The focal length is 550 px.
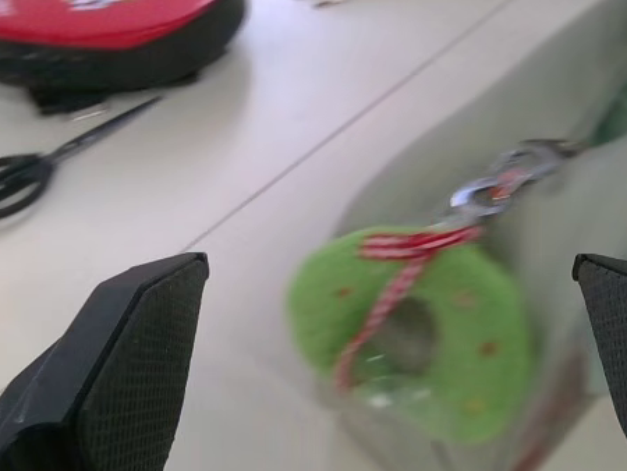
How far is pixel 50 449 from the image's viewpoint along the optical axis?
0.191ft

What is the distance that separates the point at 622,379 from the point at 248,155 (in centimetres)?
34.9

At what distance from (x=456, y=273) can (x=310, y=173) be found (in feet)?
0.850

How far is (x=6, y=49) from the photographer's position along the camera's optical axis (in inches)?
16.63

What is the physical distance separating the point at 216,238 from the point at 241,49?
234 millimetres

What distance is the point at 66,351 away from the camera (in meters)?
0.066

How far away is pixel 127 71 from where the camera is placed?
0.434m

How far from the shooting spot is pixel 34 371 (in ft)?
0.214

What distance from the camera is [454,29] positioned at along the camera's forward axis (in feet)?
1.676

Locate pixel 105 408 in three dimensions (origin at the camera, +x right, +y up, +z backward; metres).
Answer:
(-0.024, -0.020, -0.064)

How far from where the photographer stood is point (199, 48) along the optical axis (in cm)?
44.9

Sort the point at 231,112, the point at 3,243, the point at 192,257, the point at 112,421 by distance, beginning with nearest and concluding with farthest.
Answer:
the point at 112,421 → the point at 192,257 → the point at 3,243 → the point at 231,112

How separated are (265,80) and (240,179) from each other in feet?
0.414

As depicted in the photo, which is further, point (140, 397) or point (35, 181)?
point (35, 181)

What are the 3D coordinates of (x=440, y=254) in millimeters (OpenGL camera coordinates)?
(33, -5, -142)

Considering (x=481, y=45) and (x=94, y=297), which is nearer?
(x=94, y=297)

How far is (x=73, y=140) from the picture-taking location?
0.435 m

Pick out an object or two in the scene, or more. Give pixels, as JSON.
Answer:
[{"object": "fuzzy ring", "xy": [434, 330]}]
